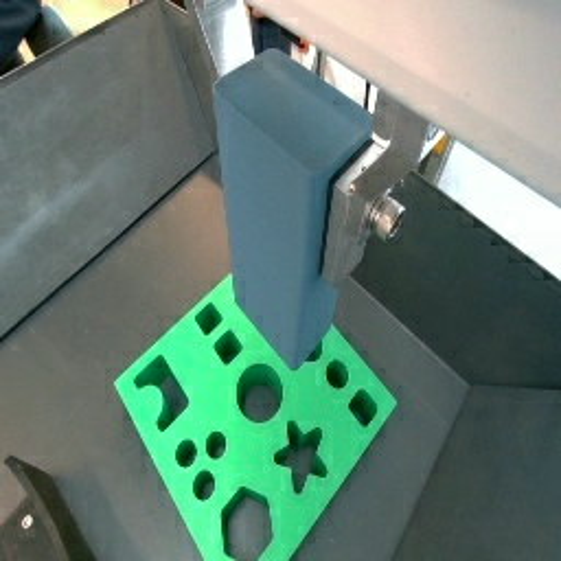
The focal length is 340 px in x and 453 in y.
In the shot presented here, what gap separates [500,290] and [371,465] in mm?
207

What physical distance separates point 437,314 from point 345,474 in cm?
20.0

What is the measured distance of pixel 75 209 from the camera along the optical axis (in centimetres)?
50.2

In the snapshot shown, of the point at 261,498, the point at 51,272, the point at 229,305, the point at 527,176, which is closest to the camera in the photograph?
the point at 527,176

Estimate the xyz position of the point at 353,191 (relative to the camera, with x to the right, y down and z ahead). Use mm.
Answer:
(24, -20, 105)

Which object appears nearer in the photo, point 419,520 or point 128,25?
point 419,520

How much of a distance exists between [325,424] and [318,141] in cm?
30.7

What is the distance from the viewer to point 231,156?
130 millimetres

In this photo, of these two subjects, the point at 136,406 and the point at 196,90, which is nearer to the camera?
the point at 136,406

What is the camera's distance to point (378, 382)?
0.394m

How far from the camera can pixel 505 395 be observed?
15.84 inches

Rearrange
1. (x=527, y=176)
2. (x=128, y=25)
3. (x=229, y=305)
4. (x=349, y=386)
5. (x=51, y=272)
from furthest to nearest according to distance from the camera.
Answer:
(x=128, y=25) > (x=51, y=272) > (x=229, y=305) > (x=349, y=386) > (x=527, y=176)

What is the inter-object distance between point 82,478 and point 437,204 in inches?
18.45

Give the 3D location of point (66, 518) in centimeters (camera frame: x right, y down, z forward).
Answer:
(-21.9, 18.9, 35.8)

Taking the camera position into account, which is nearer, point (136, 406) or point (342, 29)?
point (342, 29)

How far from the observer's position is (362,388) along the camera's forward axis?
391 mm

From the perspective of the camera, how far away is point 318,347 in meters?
0.428

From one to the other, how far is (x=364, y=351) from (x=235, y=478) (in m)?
0.215

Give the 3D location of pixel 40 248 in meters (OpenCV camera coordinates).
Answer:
(-0.331, -0.034, 0.480)

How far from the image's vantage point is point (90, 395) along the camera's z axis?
43.3 cm

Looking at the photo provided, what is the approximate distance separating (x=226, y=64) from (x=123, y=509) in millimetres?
388

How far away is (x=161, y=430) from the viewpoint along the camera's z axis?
380 mm

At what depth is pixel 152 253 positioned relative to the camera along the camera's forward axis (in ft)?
1.729
